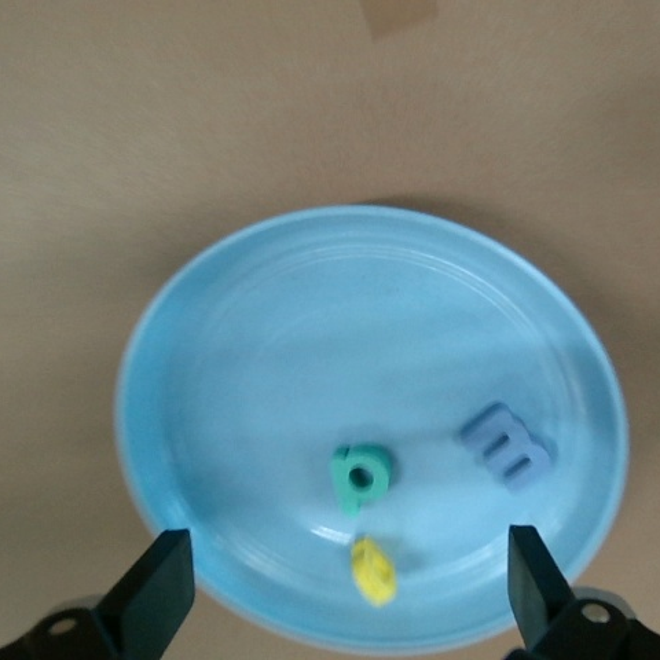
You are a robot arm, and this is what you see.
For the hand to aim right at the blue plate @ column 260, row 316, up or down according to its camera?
up

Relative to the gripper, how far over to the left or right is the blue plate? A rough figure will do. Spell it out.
left four centimetres

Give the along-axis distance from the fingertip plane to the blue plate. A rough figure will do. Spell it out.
five centimetres

